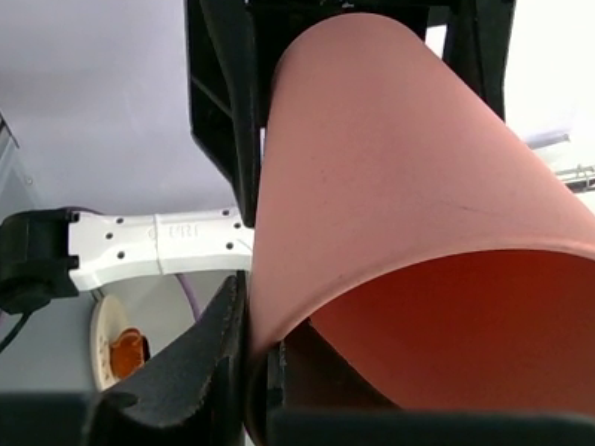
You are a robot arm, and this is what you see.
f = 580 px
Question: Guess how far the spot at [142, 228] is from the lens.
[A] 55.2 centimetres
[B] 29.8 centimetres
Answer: A

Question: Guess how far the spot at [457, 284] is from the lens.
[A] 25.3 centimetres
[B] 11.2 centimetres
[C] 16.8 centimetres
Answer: C

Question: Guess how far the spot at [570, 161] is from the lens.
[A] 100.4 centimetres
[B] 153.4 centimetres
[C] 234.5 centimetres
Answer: A

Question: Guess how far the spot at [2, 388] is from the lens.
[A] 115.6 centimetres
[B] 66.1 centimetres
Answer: B

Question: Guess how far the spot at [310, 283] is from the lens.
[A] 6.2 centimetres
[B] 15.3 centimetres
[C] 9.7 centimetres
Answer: C

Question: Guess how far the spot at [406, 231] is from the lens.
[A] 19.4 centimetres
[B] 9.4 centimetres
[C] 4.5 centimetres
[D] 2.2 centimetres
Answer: B

